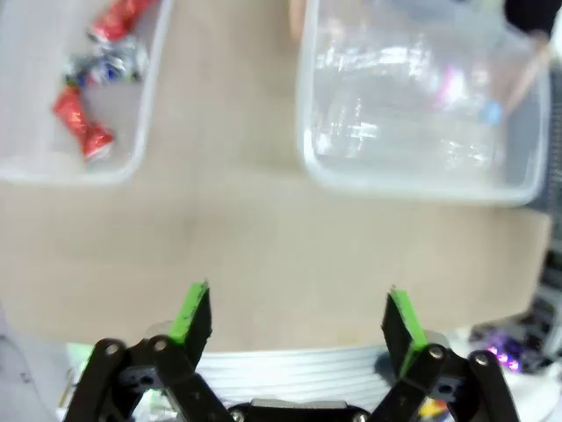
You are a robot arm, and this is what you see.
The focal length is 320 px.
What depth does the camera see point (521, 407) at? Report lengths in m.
0.457 m
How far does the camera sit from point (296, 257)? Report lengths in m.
0.466 m
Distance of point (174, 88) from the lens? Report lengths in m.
0.379 m
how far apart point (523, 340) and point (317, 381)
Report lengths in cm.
122.3 cm
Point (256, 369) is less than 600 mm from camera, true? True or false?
False
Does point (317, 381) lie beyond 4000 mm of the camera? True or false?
False
